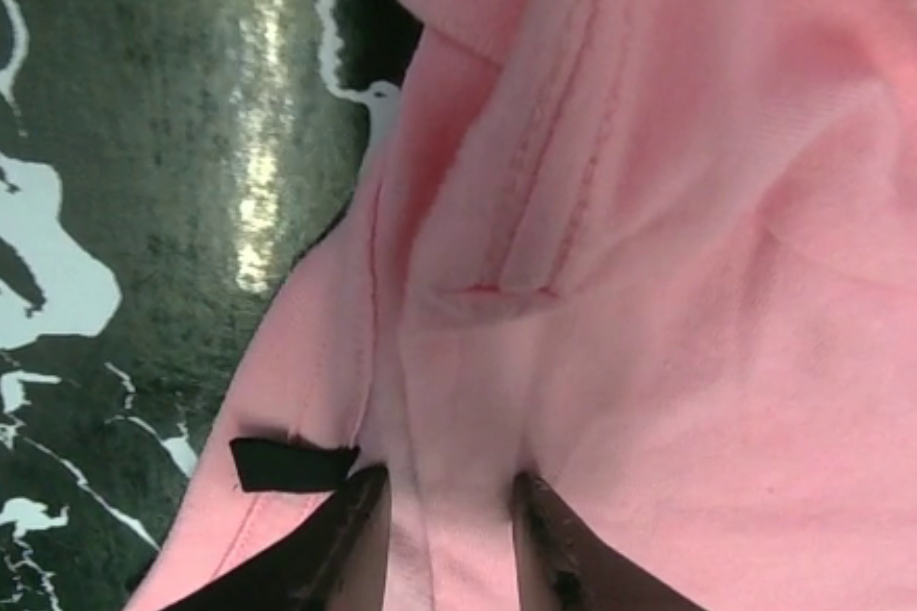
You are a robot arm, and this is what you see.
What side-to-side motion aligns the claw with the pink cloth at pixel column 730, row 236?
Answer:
Roughly 4.0 cm to the right.
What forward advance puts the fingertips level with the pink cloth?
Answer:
Something like 0.9 cm.
